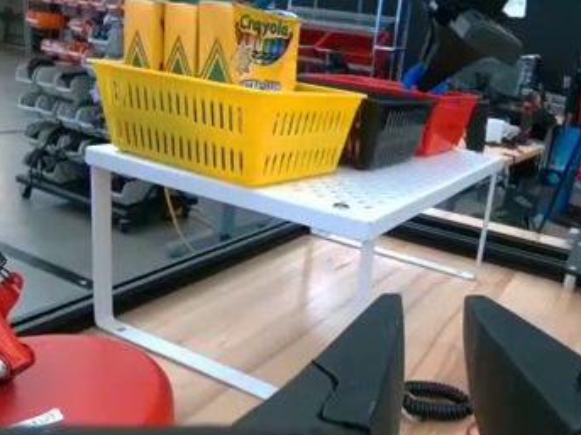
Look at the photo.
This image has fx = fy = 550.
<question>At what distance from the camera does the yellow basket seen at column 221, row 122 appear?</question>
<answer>329 millimetres, roughly.</answer>
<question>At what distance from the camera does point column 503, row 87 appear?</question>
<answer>2341 millimetres, roughly.</answer>
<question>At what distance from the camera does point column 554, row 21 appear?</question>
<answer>3692 millimetres, roughly.</answer>
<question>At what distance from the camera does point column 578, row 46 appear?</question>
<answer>3587 millimetres, roughly.</answer>
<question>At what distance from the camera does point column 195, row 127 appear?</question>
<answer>342 millimetres, roughly.</answer>
